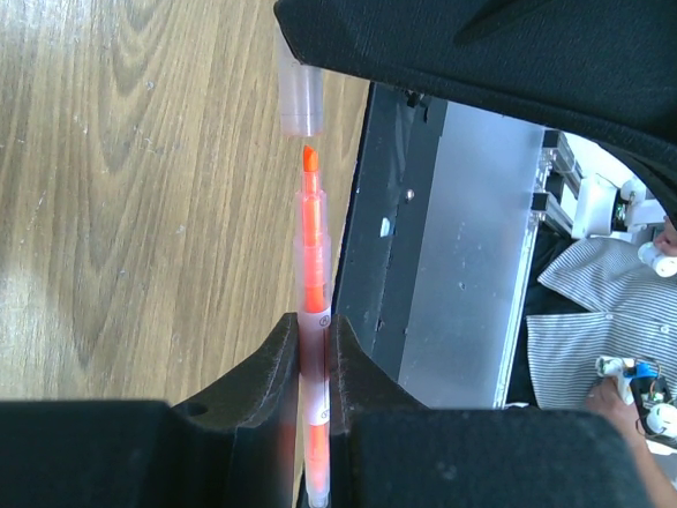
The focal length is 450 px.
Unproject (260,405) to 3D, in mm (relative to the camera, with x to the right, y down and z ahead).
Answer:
(-13, 26, 76)

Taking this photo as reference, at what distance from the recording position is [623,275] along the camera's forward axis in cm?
90.8

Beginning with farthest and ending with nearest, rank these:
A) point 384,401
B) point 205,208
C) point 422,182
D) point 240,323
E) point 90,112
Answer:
point 422,182 → point 240,323 → point 205,208 → point 90,112 → point 384,401

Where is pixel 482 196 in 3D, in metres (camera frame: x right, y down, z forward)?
(0.188, -0.074, 0.594)

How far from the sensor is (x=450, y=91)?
90 mm

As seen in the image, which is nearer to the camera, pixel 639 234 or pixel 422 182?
pixel 422 182

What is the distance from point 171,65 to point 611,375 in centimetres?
99.4

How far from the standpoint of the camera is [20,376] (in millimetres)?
184

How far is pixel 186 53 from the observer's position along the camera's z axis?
228 mm

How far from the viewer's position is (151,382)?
0.235 m

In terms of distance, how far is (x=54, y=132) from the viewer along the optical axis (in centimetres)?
18.4

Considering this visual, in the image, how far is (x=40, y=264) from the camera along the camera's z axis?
0.610ft

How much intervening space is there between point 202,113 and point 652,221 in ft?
3.320

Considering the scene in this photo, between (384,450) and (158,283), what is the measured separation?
8.71 inches

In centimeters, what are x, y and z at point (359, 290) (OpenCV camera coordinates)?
(1.8, 3.1, 38.5)

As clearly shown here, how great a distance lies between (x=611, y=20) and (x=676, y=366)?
992mm

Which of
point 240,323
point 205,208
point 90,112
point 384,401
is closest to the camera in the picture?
point 384,401

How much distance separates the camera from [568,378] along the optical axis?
3.075ft

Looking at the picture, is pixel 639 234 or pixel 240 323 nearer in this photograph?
pixel 240 323

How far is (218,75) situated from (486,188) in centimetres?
43.8

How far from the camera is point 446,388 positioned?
584mm

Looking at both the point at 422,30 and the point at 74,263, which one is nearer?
the point at 422,30

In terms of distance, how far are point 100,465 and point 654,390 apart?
1.096 m
